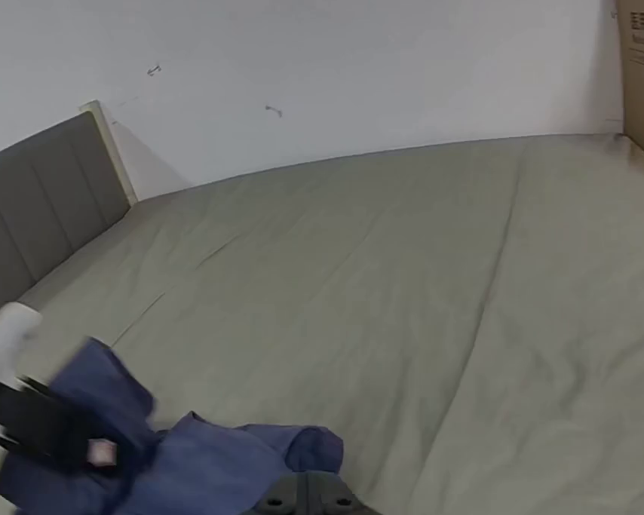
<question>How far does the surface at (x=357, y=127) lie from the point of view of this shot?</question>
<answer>Approximately 1116 mm</answer>
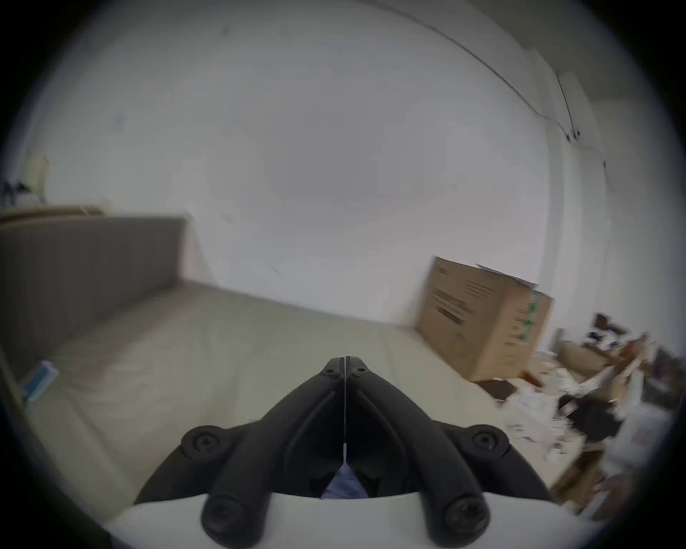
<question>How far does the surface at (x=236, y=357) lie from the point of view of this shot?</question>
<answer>Approximately 573 mm</answer>
